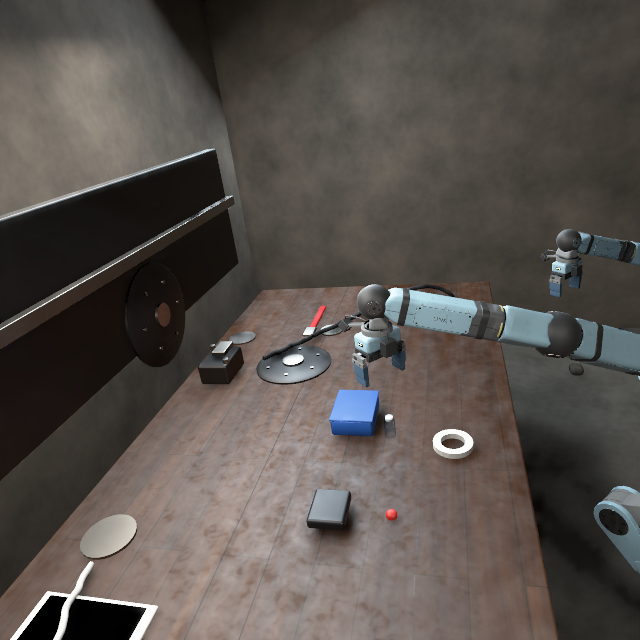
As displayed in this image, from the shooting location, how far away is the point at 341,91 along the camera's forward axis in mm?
3433

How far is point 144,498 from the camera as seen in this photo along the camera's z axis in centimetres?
154.2

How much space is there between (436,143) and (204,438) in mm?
2584

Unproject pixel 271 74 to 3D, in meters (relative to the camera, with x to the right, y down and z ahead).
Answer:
(-0.329, -1.663, 3.484)

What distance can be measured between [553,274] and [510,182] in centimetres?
190.2

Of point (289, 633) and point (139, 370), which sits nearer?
point (289, 633)

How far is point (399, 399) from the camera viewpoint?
72.70 inches

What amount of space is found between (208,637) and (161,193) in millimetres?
1719

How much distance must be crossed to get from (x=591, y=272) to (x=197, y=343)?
2.72 metres

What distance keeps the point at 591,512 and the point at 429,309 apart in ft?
5.72

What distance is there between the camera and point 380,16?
3199 millimetres

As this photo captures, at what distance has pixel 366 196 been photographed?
12.117 ft

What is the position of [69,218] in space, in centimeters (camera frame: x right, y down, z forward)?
(-82.1, -33.3, 168.5)

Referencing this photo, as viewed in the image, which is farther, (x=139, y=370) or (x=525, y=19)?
(x=525, y=19)

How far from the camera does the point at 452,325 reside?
1.08 m

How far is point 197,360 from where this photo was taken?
3205 mm

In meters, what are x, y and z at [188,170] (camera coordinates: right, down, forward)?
(-0.629, -0.715, 2.458)

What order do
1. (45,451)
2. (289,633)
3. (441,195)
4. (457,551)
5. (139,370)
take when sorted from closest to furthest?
(289,633), (457,551), (45,451), (139,370), (441,195)

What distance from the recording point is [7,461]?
4.697 ft

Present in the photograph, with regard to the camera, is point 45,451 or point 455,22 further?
point 455,22

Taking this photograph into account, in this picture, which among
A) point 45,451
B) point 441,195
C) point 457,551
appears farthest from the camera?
point 441,195

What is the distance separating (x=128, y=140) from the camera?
8.421 feet

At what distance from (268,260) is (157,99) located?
1.53 m
